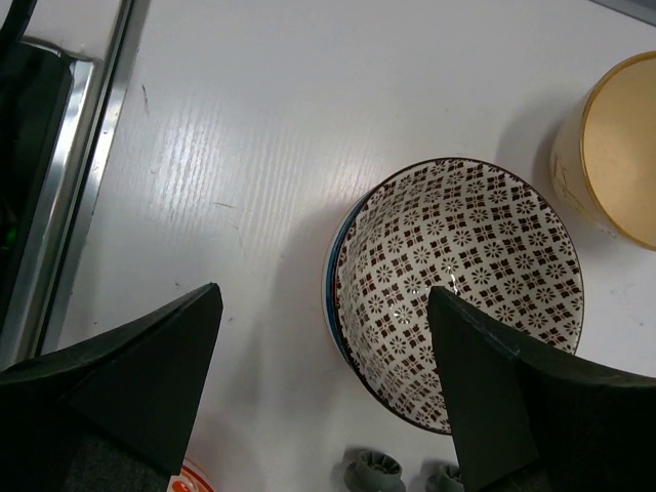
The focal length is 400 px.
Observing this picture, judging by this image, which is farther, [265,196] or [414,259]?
[265,196]

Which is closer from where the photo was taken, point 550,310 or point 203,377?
point 203,377

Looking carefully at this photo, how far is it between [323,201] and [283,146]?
0.041 meters

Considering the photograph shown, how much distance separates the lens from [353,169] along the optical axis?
0.252 meters

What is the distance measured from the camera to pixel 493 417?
0.281ft

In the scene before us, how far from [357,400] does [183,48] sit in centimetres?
23.7

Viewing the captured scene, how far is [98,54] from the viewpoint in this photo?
22.2cm

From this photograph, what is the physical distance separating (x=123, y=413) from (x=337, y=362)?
0.176m

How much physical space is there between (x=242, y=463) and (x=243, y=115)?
0.682 feet

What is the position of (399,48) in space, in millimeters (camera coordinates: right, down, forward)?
(41, -125, 258)

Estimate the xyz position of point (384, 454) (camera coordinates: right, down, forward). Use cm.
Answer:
(3.1, 13.1, 25.0)

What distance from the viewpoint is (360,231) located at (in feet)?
0.569

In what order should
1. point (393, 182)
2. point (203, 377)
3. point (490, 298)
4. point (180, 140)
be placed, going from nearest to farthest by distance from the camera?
point (203, 377), point (393, 182), point (490, 298), point (180, 140)

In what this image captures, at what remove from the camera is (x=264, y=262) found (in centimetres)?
24.2

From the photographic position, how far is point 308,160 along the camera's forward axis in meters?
0.247

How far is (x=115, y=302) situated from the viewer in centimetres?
22.8

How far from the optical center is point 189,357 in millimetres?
119

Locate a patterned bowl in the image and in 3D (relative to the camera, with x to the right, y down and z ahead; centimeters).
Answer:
(461, 277), at (6.9, 1.8, 22.0)
